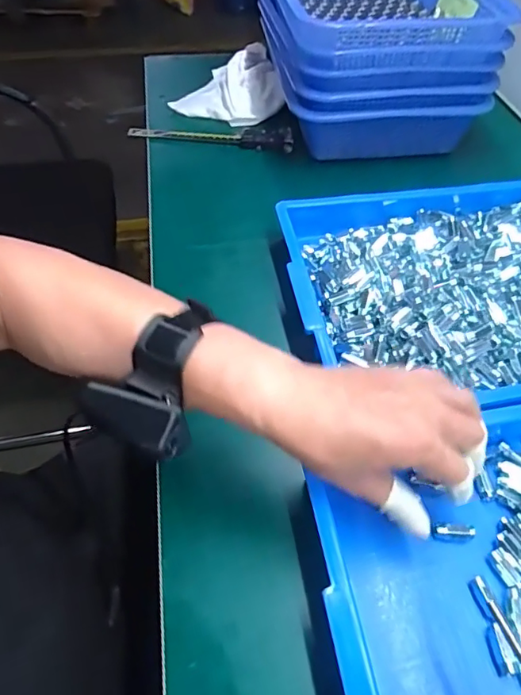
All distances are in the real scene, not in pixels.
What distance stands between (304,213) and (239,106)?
285mm

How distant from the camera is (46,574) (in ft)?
1.285

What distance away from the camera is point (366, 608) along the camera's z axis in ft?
1.115

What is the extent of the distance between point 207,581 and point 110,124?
7.174 ft

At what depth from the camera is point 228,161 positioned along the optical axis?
693 millimetres

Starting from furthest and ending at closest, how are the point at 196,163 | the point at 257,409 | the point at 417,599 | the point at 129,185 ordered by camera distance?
the point at 129,185 → the point at 196,163 → the point at 417,599 → the point at 257,409

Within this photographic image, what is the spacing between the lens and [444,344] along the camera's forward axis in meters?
0.421

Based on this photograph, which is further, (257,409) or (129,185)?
(129,185)

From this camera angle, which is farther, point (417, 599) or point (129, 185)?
point (129, 185)

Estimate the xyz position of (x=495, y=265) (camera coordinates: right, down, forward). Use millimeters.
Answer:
(226, -79, 474)

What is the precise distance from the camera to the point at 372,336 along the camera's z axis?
451 mm

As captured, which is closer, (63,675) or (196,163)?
(63,675)

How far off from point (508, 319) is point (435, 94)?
13.02 inches

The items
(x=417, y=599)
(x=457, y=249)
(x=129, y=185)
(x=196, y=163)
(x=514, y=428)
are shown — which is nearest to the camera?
(x=417, y=599)

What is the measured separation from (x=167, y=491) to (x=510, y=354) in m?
0.301

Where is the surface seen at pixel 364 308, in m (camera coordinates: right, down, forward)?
(0.097, -0.037, 0.471)

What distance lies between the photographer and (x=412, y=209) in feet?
1.893

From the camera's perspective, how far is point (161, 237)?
59.8cm

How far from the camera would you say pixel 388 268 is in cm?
49.0

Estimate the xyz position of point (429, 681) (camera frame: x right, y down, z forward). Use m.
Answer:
(0.104, 0.203, 0.313)

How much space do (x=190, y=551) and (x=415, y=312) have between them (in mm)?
261

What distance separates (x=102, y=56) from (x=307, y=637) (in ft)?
9.279

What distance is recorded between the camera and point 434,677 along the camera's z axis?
0.314 m
